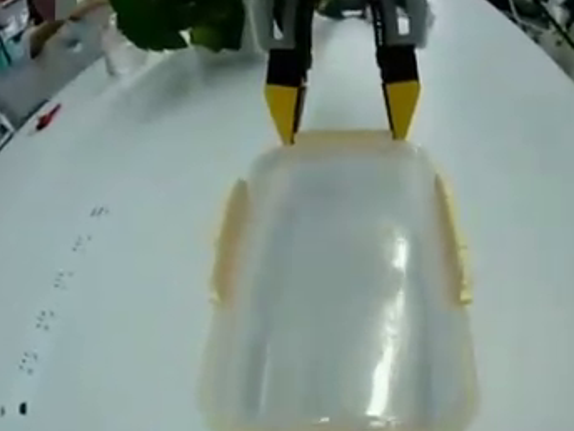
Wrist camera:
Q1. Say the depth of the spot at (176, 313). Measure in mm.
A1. around 237mm

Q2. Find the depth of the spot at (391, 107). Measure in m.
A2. around 0.21m

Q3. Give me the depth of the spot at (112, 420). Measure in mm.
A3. around 187mm

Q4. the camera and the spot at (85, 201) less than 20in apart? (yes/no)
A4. yes

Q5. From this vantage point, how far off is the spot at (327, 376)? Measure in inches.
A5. around 7in

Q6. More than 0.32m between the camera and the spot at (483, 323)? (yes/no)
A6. no

